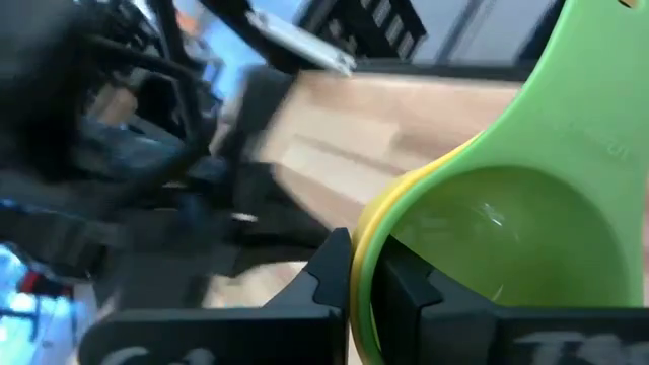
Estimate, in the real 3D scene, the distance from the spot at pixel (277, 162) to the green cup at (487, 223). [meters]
0.344m or so.
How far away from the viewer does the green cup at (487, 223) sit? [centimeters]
Depth: 11.6cm.
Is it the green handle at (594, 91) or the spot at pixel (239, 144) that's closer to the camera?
Looks like the green handle at (594, 91).
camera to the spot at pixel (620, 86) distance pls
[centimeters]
Roughly 8.8cm.
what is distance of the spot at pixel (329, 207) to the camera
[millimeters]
Maybe 340mm.
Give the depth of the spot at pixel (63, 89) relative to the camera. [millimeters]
I'd estimate 129mm.
